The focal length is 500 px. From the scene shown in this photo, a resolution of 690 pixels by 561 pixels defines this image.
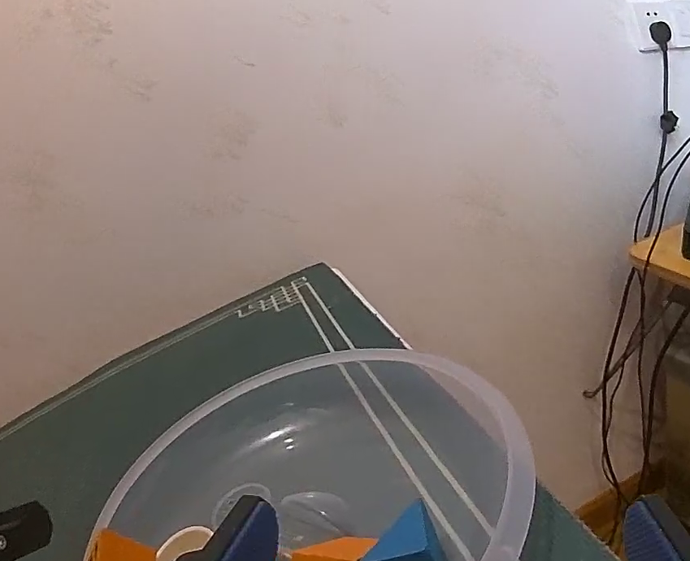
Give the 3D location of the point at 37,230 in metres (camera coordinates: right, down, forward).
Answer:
(-0.385, -0.076, 0.538)

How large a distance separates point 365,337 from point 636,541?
0.999 feet

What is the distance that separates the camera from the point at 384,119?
0.582 m

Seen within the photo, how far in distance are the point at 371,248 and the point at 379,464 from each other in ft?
1.297

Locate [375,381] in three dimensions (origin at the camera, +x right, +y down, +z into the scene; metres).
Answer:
(0.017, 0.058, 0.284)

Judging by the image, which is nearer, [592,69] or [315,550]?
[315,550]

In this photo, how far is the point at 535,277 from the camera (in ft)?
2.170

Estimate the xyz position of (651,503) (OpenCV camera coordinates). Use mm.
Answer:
(63, 46, 83)

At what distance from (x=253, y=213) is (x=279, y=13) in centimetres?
24.1

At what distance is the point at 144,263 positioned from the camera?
0.572 meters

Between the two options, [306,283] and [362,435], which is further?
[306,283]

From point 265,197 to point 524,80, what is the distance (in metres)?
0.360

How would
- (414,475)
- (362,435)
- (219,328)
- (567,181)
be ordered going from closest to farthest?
1. (414,475)
2. (362,435)
3. (219,328)
4. (567,181)

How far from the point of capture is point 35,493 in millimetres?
353

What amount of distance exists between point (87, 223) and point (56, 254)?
5.6 cm

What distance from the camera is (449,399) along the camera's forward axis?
0.790ft

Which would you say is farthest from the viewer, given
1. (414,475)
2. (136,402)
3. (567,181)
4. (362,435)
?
(567,181)

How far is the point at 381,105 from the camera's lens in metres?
0.578

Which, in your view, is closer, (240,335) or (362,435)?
(362,435)

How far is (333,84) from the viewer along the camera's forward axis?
56.2cm

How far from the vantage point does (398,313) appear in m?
0.641

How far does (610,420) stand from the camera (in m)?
0.734

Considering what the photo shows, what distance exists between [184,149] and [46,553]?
43.3 centimetres
